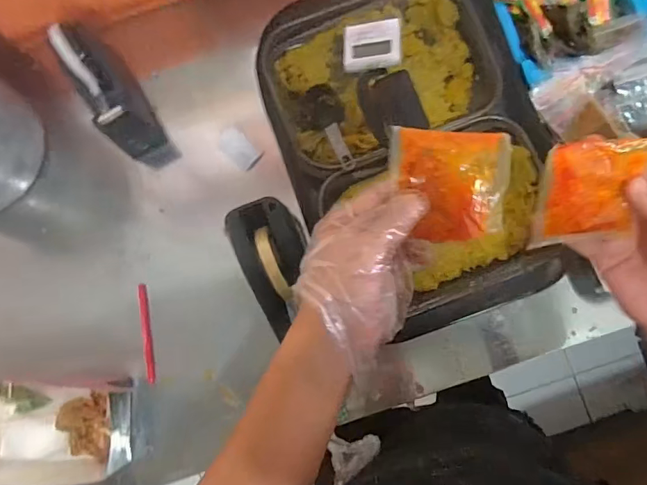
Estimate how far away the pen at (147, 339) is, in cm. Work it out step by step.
Opposite edges: (141, 283), (152, 384)
Real size across the line of sight ≈ 13.9 cm
Size in the image = √((152 − 141)² + (384 − 283)²) = 102 px
Focal length ≈ 460 px
Depth = focal length × real size / size in the image = 460 × 13.9 / 102 = 62.7 cm
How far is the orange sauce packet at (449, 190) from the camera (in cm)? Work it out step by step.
Opposite edges: (388, 169), (510, 169)
Real size across the line of sight ≈ 8.7 cm
Size in the image = 510 − 388 = 122 px
Depth = focal length × real size / size in the image = 460 × 8.7 / 122 = 32.8 cm
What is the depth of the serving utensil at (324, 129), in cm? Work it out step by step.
Opposite edges: (313, 85), (330, 164)
Real size across the line of sight ≈ 10.9 cm
Size in the image = √((330 − 313)² + (164 − 85)²) = 81 px
Depth = focal length × real size / size in the image = 460 × 10.9 / 81 = 61.9 cm
